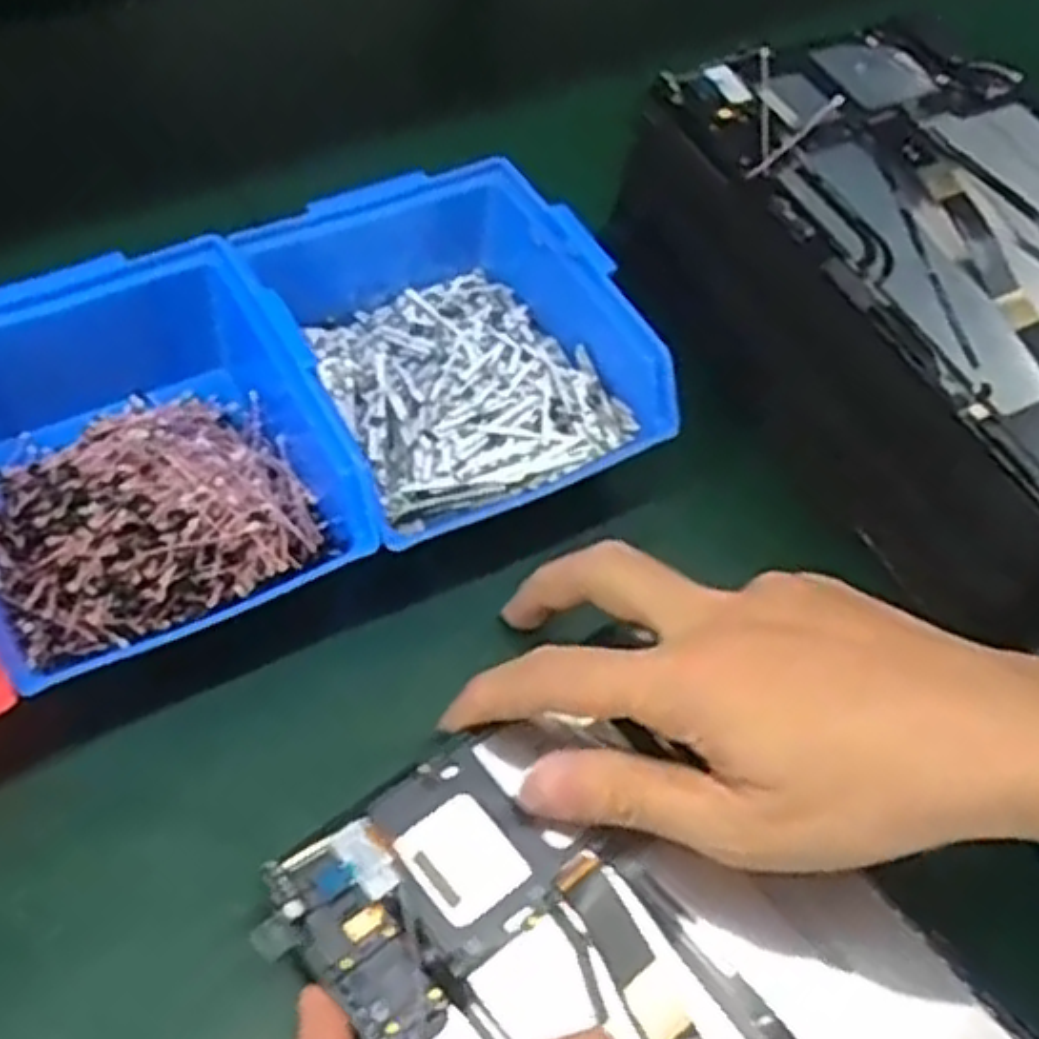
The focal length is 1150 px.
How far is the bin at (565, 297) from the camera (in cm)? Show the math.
Opposite edges: (385, 180), (548, 495)
True size ~ 13.5 cm
Size in pixels = sqrt((548 - 385)**2 + (495 - 180)**2) = 355 px
Depth = focal length * true size / size in pixels = 1150 * 13.5 / 355 = 43.7 cm
